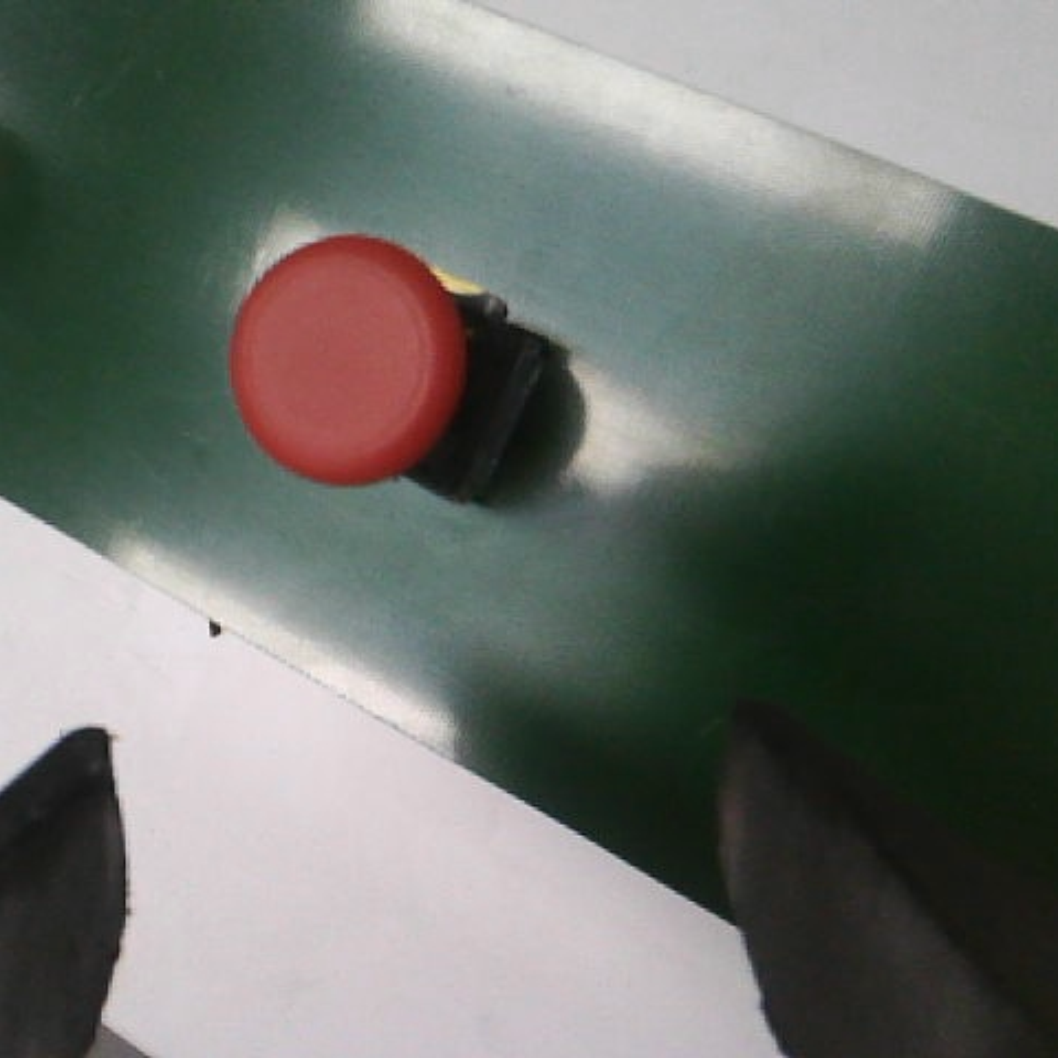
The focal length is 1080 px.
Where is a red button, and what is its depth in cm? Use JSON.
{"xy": [347, 336], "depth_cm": 17.0}
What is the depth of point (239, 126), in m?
0.243
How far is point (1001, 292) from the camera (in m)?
0.204
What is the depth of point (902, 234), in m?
0.209
